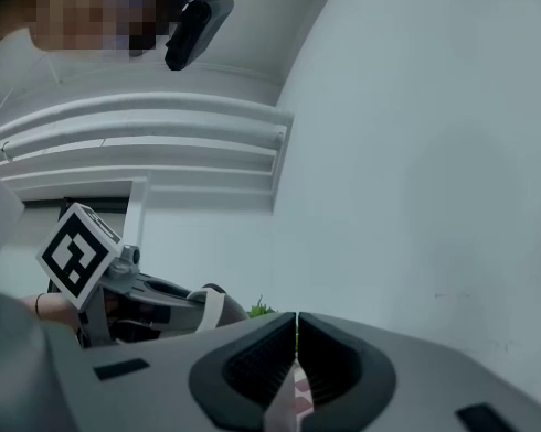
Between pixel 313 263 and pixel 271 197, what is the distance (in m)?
0.741

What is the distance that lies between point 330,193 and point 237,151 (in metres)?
0.866

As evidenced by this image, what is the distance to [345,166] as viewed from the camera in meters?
0.476

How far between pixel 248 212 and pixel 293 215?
0.436 m

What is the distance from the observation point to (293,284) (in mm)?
808

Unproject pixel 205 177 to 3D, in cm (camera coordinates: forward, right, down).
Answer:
(118.4, -46.8, -27.6)

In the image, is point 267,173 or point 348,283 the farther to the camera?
point 267,173

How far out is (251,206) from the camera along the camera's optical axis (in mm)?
1211

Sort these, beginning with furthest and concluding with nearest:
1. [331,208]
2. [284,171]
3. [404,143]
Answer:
[284,171]
[331,208]
[404,143]

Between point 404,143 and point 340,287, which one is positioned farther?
point 340,287

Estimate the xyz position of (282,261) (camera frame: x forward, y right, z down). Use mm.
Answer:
(970, 66, 275)

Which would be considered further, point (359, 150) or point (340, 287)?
point (340, 287)

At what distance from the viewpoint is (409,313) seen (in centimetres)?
23.2

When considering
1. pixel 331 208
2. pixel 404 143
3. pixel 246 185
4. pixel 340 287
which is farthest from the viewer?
pixel 246 185

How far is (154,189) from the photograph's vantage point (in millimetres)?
1059

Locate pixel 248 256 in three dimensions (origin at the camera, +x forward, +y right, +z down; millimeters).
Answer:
(1095, -147, 267)

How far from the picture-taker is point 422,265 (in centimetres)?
22.7

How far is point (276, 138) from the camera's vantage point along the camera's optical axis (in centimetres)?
107.4

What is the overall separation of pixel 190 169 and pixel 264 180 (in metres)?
0.556

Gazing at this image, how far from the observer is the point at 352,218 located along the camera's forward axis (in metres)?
0.433

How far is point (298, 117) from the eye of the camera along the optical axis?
33.35 inches

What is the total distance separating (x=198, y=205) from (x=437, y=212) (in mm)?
1199

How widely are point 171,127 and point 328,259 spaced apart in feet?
3.591
